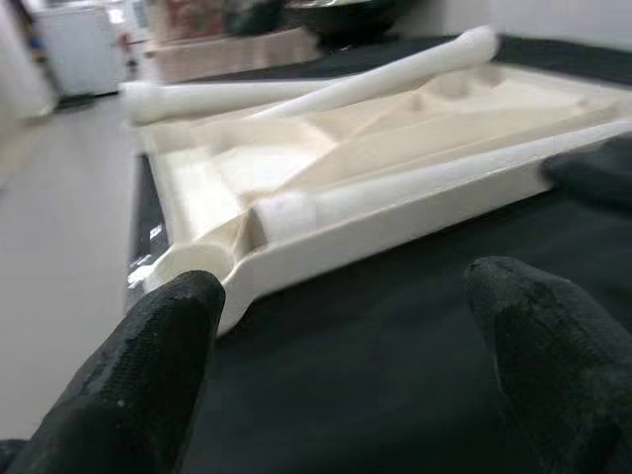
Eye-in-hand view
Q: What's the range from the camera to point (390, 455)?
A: Close to 172 mm.
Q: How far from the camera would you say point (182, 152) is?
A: The depth is 451 mm.
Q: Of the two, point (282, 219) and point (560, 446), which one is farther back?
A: Point (282, 219) is farther.
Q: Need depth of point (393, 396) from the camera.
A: Point (393, 396) sits about 192 mm away.
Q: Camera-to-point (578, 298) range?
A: It's about 72 mm away.
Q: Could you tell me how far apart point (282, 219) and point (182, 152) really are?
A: 266 mm or so.
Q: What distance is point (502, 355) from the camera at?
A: About 83 mm from the camera.
